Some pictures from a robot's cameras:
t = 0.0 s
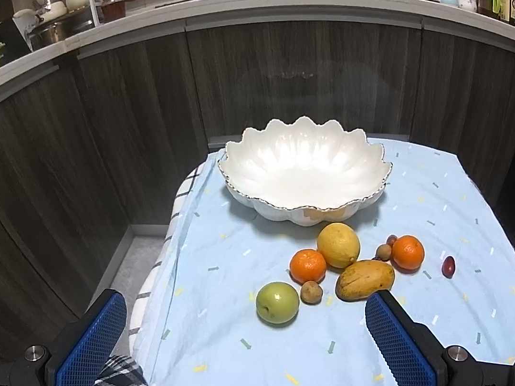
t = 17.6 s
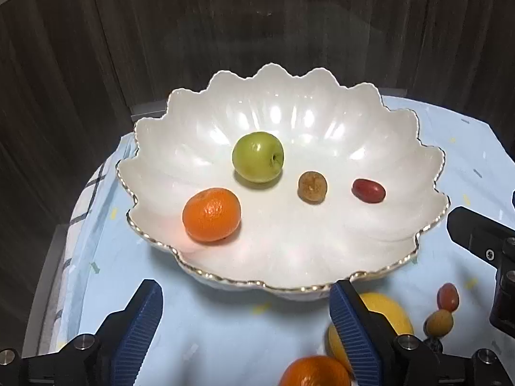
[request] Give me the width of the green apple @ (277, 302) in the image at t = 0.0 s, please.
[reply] 49 millimetres
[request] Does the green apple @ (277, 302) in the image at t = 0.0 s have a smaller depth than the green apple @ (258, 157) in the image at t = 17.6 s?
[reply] Nope
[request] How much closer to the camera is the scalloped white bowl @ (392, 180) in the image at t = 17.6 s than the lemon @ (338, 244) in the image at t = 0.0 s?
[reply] 85 millimetres
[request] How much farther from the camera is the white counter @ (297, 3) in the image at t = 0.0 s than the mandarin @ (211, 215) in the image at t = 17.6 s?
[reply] 310 millimetres
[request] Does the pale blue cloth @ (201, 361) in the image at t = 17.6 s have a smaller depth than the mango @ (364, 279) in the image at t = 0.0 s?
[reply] Yep
